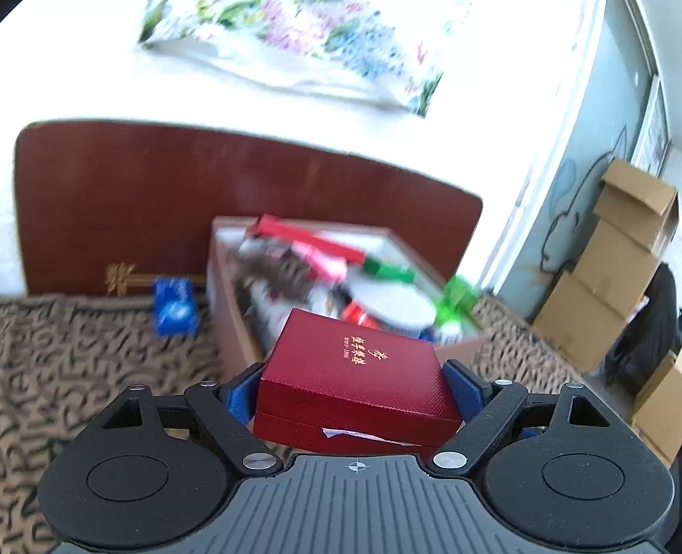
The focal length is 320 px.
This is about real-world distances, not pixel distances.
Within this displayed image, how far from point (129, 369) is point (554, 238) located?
1216 millimetres

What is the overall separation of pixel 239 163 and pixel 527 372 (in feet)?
1.964

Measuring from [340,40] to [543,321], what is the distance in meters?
1.267

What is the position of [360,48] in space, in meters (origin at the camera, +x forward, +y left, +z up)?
(0.363, -0.023, 0.312)

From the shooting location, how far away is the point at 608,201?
2.943 ft

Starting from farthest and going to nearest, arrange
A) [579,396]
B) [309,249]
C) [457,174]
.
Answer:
[457,174]
[309,249]
[579,396]

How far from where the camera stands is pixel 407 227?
58.4 cm

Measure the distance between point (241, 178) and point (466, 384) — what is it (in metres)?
0.392

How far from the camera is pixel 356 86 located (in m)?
0.411

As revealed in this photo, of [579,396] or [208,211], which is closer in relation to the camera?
[579,396]

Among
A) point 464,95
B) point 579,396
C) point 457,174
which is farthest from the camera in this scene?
point 457,174

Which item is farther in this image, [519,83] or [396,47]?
[519,83]

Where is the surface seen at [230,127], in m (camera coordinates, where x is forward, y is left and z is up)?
(0.388, 0.150, 0.203)

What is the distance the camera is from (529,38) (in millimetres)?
497

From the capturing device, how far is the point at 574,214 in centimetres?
95.3

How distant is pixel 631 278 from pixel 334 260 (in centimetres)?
116.2

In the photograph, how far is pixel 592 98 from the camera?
0.677 metres

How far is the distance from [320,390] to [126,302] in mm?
402

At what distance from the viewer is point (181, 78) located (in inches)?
12.57

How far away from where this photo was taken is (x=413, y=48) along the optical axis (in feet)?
1.192

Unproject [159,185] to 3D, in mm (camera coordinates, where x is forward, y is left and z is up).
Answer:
(364, 237, 120)

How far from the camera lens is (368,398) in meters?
0.108

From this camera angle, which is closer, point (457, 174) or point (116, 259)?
point (116, 259)
